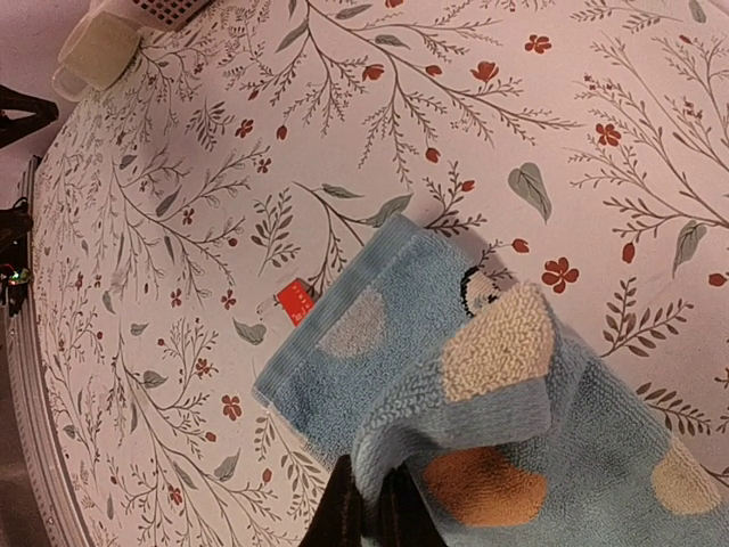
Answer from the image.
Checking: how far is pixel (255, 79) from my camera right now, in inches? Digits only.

11.0

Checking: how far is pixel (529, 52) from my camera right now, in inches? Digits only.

7.6

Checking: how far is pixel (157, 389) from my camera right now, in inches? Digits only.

9.9

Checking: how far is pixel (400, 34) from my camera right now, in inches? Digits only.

9.2

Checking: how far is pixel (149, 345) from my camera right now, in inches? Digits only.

10.4

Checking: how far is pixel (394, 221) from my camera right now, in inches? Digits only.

7.4

